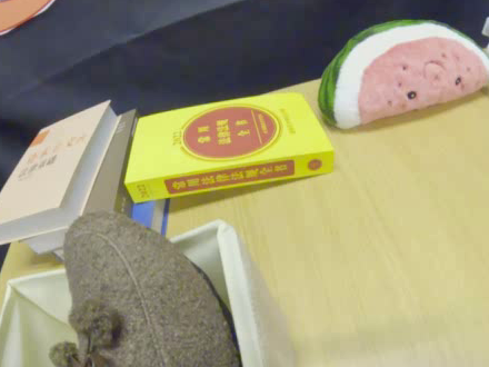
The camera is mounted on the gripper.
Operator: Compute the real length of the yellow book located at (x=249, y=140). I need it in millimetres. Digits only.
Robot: 268
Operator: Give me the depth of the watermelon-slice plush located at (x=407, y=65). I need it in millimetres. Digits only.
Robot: 391
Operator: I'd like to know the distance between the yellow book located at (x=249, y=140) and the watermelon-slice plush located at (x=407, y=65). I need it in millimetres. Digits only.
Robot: 262
